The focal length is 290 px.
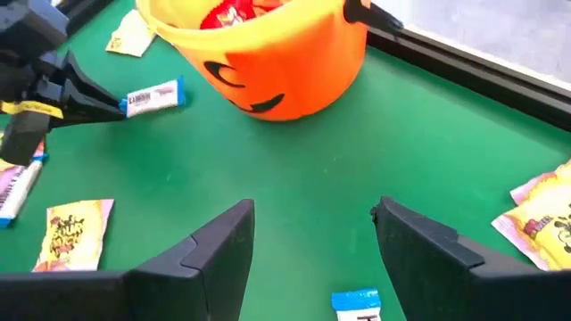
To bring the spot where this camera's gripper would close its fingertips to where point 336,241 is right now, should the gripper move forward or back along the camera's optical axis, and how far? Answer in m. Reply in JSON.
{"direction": "forward", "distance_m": 0.123}

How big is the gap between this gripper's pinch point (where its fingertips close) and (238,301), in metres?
0.043

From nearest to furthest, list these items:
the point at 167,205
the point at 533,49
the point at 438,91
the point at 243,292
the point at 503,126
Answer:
the point at 243,292
the point at 503,126
the point at 438,91
the point at 167,205
the point at 533,49

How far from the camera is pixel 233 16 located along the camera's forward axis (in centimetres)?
28.2

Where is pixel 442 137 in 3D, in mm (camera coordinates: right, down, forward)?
(130, -19, 246)

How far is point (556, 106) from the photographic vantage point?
8.64 inches

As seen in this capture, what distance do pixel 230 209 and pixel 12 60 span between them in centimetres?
30.3

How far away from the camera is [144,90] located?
0.354 m

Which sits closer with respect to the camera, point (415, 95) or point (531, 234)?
point (531, 234)

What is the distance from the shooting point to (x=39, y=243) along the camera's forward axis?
1.000ft

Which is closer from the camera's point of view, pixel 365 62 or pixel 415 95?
pixel 415 95

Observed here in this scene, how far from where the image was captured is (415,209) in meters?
0.227

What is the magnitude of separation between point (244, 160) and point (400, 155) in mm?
145

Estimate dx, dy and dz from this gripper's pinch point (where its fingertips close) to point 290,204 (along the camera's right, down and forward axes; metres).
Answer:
(-0.010, 0.021, 0.145)

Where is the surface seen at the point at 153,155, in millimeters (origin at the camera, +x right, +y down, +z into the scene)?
(-152, -5, 319)

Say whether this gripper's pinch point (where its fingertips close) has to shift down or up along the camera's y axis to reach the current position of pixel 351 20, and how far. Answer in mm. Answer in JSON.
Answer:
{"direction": "up", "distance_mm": 110}

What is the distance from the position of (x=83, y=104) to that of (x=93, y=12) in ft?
0.926

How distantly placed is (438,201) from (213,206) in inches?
7.67

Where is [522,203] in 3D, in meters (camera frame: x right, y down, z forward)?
(0.166, 0.031, 0.204)

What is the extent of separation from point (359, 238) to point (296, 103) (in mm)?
122

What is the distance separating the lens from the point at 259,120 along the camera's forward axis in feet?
0.993

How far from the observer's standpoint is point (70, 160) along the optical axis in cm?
34.8

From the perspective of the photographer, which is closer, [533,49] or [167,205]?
[167,205]

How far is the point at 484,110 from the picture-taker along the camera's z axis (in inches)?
9.73

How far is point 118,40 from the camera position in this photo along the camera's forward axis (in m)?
0.427

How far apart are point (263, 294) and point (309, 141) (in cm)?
14.0

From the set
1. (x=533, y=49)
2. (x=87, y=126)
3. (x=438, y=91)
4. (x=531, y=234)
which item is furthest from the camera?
(x=533, y=49)
